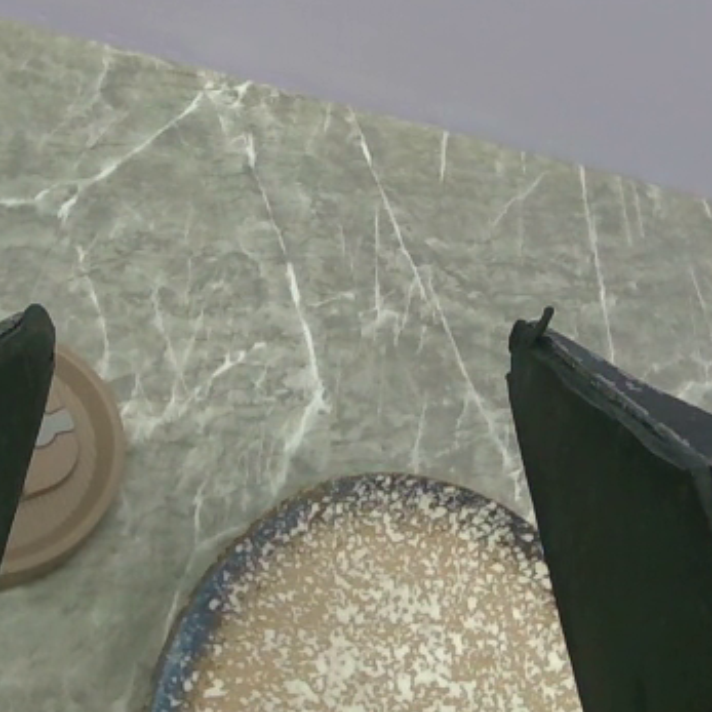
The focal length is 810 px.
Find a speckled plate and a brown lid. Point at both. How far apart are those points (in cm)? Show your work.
Speckled plate: at (386, 598), depth ≈ 39.5 cm
Brown lid: at (76, 464), depth ≈ 36.7 cm
Gap in the image plane ≈ 16.3 cm
Depth gap = 39.5 - 36.7 = 2.8 cm
Straight-line distance = √(gap in the image plane² + depth gap²) = √(16.3² + 2.8²) = 16.5 cm
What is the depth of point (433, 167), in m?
0.641
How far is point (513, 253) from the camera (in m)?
0.619
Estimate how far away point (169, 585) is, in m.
0.364
